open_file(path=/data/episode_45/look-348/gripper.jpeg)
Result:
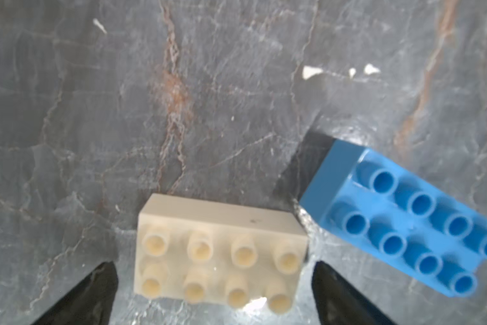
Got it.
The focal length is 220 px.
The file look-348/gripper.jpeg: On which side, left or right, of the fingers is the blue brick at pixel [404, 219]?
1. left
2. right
2
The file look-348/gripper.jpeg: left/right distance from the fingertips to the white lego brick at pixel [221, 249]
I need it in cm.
Right by 0.1 cm
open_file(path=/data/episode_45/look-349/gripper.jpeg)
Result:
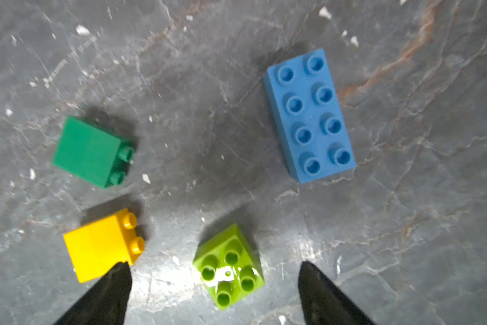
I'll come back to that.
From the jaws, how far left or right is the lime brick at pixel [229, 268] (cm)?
Right by 0.6 cm
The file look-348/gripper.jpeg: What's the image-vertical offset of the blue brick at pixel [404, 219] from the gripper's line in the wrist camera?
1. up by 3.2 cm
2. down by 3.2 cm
1
